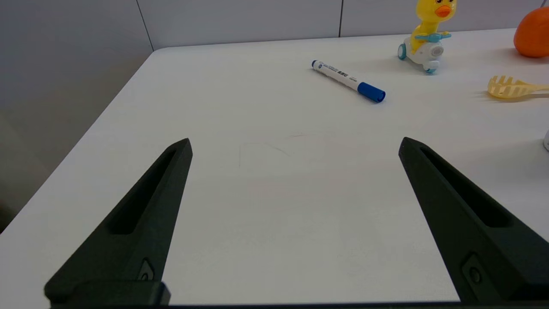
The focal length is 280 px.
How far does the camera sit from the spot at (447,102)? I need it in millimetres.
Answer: 374 millimetres
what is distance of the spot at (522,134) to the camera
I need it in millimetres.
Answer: 313 millimetres
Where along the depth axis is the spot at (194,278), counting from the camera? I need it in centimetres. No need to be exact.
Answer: 21 centimetres
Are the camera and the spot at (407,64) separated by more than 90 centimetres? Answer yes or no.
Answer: no
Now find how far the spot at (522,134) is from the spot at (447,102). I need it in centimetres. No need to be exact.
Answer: 9 centimetres
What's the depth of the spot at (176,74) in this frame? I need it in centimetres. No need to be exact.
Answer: 49 centimetres
